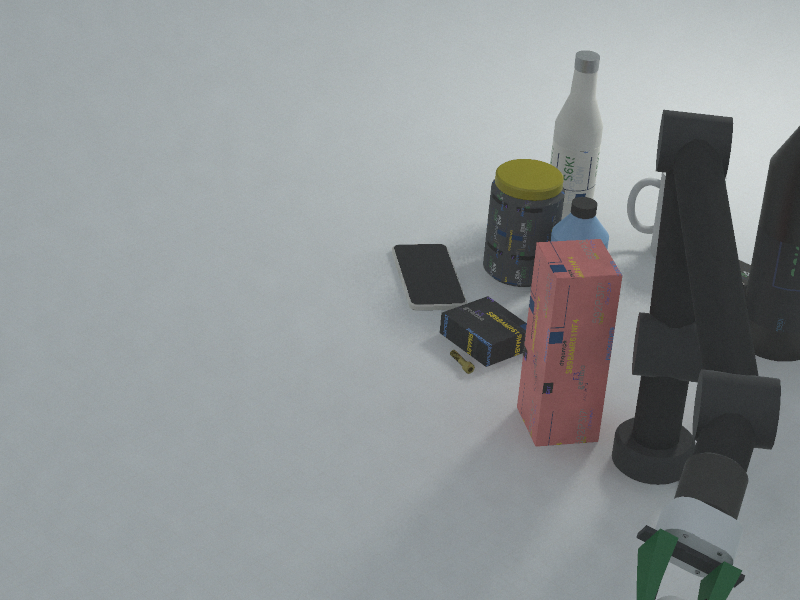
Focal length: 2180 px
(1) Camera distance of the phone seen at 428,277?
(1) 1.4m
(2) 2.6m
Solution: (2)
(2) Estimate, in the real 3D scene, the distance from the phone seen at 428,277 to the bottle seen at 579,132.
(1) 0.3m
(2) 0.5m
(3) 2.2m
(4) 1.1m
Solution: (1)
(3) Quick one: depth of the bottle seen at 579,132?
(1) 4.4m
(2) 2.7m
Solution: (2)
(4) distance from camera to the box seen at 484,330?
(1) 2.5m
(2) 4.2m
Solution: (1)
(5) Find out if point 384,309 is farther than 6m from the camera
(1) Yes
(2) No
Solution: (2)
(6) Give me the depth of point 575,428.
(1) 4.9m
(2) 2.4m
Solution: (2)
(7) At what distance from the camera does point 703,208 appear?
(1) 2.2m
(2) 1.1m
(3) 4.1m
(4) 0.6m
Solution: (1)
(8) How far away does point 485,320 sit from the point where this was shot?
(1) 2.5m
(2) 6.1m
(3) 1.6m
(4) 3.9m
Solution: (1)
